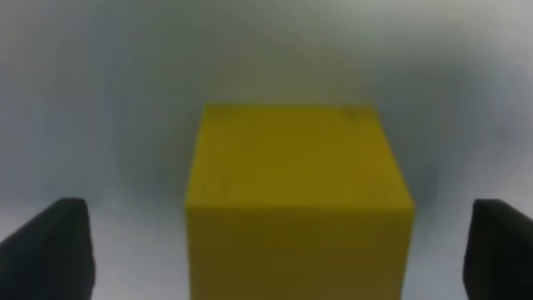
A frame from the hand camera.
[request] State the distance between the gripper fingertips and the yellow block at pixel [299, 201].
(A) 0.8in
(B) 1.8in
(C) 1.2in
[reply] (A) 0.8in
